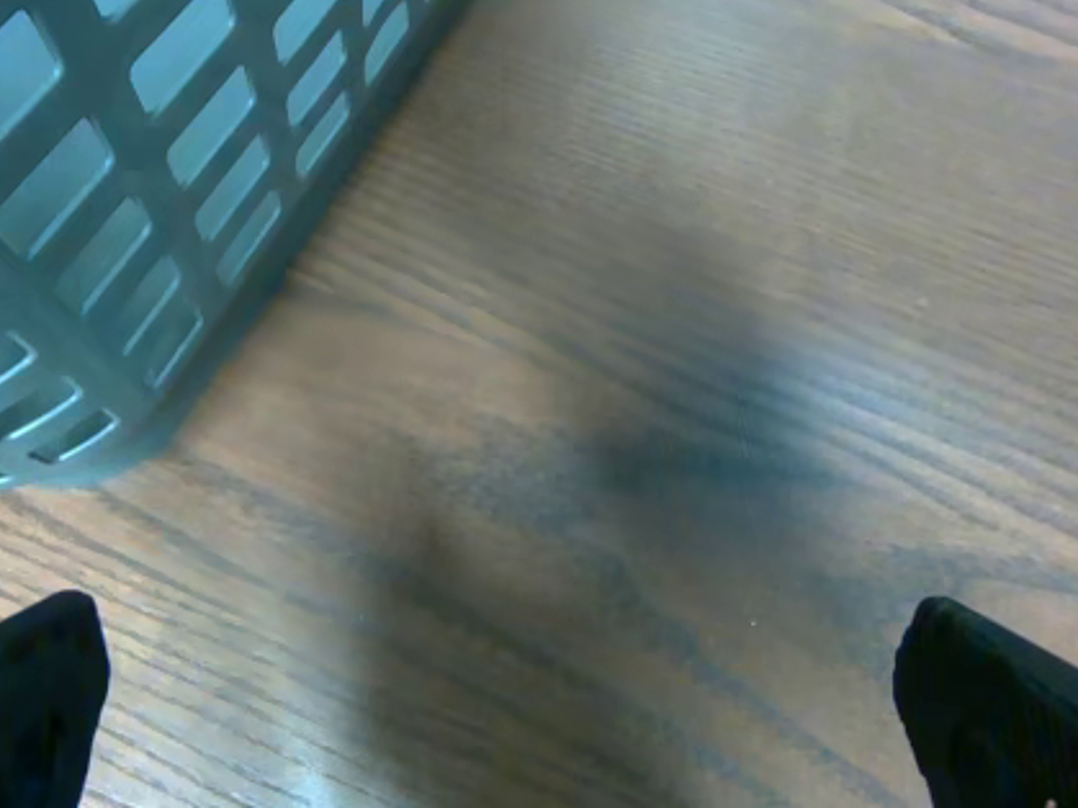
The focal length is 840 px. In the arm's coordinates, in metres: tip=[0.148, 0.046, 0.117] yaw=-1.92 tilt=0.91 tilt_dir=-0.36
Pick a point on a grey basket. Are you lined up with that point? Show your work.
Grey basket: at (47, 289)
Where the gripper would land, going straight down: (481, 702)
Gap right in the image ≈ -0.074 m
Gap up in the image ≈ 0.058 m
Image right, in the arm's axes = (cos(yaw), sin(yaw)) = (cos(-1.92), sin(-1.92)) = (-0.342, -0.940)
Image up, in the arm's axes = (-sin(yaw), cos(yaw)) = (0.940, -0.342)
Move = gap right × image right + gap up × image up = -0.074 × (-0.342, -0.940) + 0.058 × (0.940, -0.342) = (0.080, 0.050) m
Goal = tip + move = (0.148, 0.046) + (0.080, 0.050) = (0.228, 0.096) m
Length of the move = √(0.080² + 0.050²) = 0.094 m
Lined up (within 0.02 m)? 0.094 ≥ 0.02, so no
